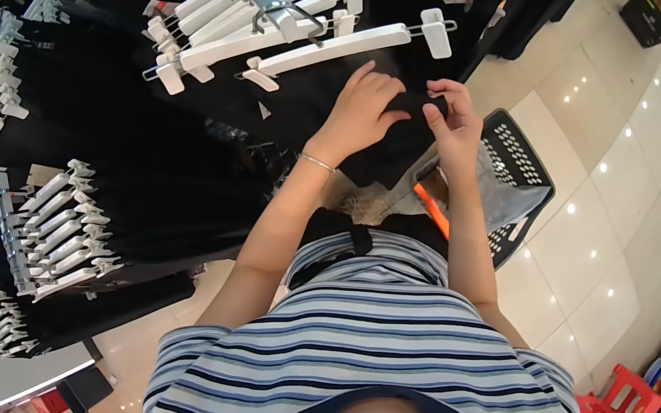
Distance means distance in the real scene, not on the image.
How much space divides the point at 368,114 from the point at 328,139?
5.8cm

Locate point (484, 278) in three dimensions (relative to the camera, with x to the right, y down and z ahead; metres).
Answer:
(0.214, 0.106, 0.389)

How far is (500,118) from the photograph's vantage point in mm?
984

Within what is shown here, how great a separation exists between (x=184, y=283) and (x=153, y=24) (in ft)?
4.438

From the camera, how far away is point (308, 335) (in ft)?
0.793

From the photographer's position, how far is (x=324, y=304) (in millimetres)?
274

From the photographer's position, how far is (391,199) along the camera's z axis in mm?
1494

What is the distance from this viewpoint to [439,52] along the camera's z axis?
0.977 ft

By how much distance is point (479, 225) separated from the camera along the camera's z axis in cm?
37.7

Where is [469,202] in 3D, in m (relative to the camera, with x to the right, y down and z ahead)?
(0.176, -0.003, 0.368)

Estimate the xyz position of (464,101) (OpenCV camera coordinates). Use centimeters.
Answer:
(16.4, -12.5, 33.7)

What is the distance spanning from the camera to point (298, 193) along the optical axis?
15.04 inches

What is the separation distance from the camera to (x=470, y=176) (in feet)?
1.169

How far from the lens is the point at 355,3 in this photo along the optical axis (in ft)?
1.219

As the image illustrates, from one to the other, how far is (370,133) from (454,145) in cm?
10.4

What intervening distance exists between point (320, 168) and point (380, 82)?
133 mm
